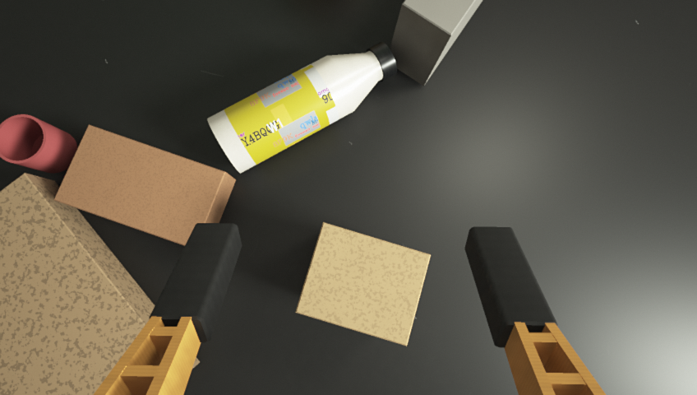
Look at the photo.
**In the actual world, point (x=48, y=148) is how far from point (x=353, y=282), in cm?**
26.5

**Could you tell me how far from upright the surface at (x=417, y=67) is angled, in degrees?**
0

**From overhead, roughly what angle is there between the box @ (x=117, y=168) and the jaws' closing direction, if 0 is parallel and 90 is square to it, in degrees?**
18

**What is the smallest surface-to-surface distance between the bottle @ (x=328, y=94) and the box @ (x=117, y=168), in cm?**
0.8

